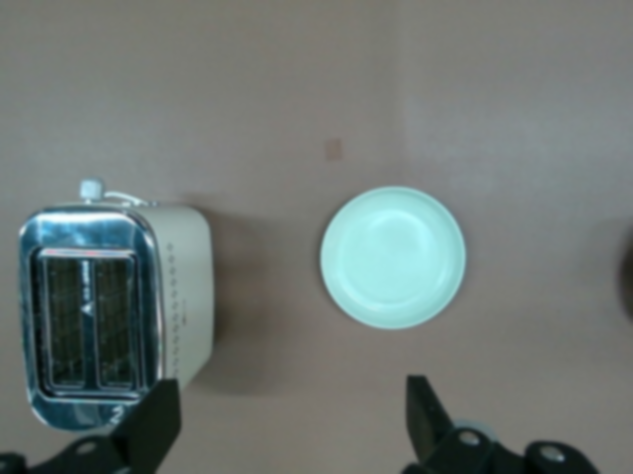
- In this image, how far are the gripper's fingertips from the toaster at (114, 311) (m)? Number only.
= 0.324
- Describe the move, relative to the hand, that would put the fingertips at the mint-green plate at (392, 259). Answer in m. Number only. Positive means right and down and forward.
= [+0.113, -0.003, +0.385]
